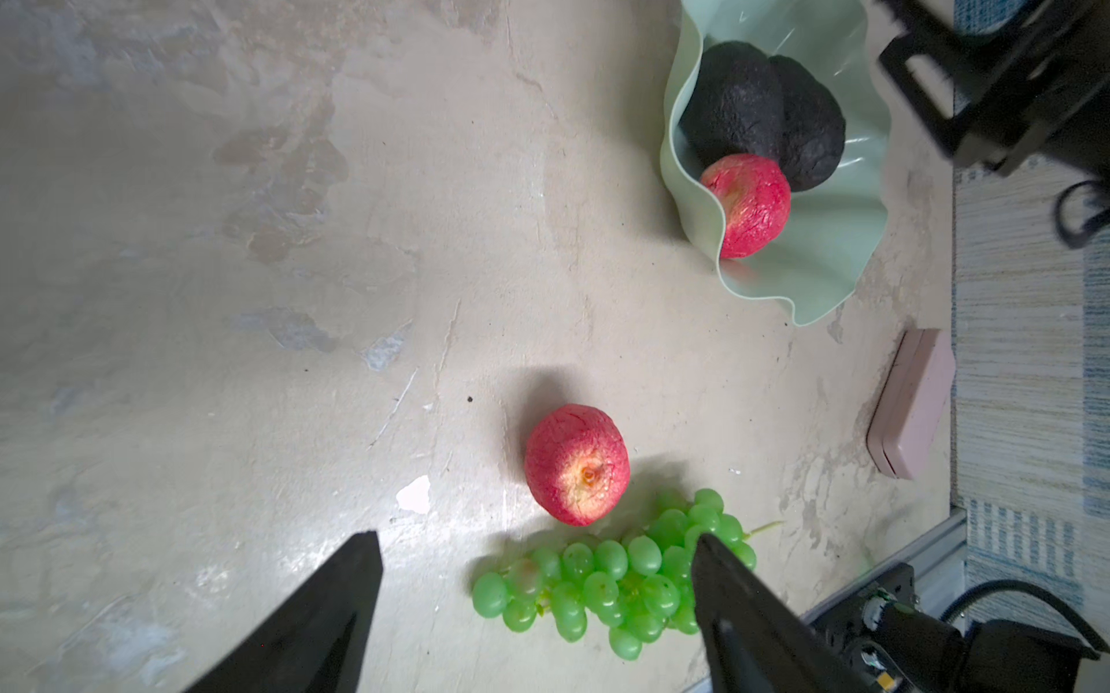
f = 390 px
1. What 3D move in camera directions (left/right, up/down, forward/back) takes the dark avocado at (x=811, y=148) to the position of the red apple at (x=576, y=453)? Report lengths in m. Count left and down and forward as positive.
[0.172, 0.174, -0.080]
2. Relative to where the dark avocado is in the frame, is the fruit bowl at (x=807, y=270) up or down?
down
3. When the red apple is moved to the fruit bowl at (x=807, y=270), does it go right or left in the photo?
right
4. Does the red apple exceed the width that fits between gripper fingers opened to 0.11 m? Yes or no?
No.
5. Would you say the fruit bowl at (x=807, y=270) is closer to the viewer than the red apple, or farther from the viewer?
farther
